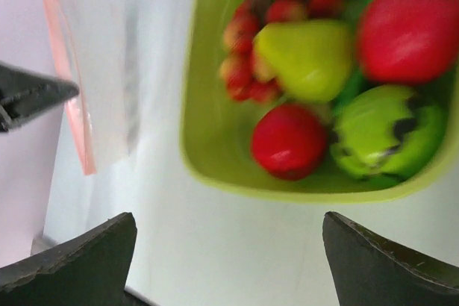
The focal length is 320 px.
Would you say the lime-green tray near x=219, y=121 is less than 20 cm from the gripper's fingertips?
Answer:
no
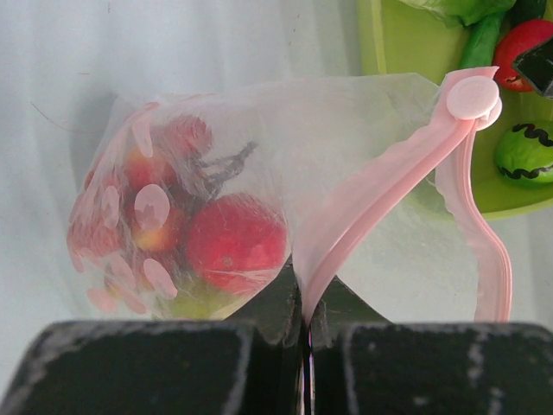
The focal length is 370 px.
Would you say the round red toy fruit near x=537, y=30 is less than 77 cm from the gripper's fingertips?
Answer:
yes
